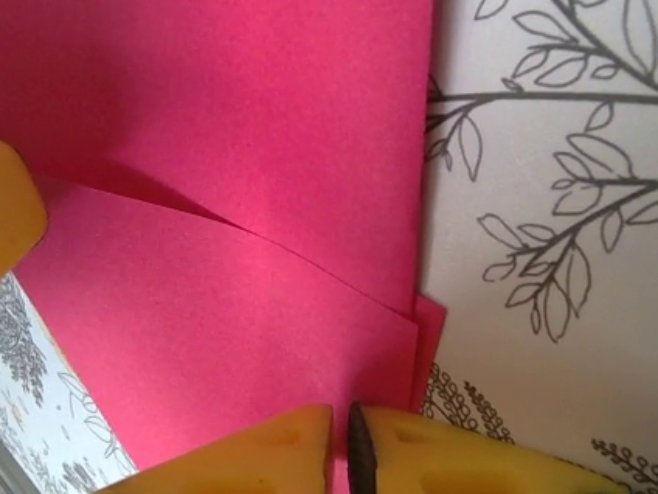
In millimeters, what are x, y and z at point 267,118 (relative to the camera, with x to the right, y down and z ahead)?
(-8, -18, 82)

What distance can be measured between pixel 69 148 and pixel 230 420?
0.06 meters

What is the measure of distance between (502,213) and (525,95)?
1.3 cm

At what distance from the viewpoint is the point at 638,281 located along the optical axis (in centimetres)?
5.8

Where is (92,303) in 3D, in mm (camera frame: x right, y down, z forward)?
(-50, 12, 131)

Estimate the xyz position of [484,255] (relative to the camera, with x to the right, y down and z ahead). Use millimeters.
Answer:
(18, 1, 70)

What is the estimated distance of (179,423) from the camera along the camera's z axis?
0.13 meters

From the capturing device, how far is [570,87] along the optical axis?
5.6 cm

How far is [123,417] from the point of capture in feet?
0.47

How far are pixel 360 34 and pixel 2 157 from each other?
0.05 metres

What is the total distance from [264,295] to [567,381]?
47 mm

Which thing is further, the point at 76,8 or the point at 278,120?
the point at 76,8

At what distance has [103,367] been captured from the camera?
139mm

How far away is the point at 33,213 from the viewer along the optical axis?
0.290 ft

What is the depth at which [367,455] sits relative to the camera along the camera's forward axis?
0.258 ft

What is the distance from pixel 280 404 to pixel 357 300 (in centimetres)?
2.9

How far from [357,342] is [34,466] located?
0.22 meters

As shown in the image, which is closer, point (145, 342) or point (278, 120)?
point (278, 120)

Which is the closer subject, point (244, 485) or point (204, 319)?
point (244, 485)

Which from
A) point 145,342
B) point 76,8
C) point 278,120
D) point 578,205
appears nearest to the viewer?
point 578,205

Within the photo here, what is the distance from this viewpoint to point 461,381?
79 mm

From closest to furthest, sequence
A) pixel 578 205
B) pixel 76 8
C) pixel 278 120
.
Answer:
pixel 578 205
pixel 278 120
pixel 76 8

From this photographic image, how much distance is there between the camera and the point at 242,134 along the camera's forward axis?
86 millimetres
